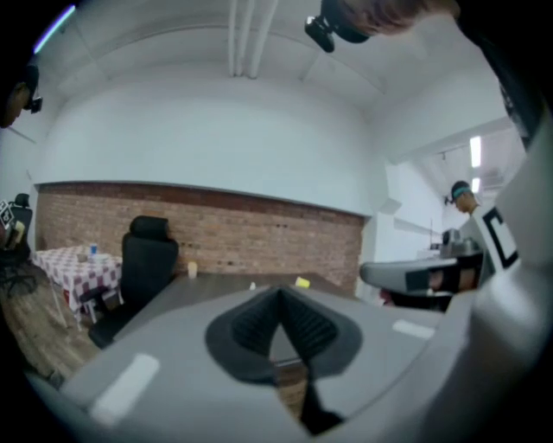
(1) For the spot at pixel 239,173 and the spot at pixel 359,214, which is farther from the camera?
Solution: The spot at pixel 359,214 is farther.
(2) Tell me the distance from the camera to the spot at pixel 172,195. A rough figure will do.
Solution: It's about 0.9 m away.
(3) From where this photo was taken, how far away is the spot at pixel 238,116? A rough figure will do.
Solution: 0.9 m.
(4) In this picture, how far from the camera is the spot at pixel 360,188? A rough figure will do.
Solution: I'd say 1.3 m.
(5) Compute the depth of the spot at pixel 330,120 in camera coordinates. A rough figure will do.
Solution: 1.2 m.
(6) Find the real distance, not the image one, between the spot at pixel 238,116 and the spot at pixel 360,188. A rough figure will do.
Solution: It's about 1.4 m.
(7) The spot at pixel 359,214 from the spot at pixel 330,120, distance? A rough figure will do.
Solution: roughly 1.1 m
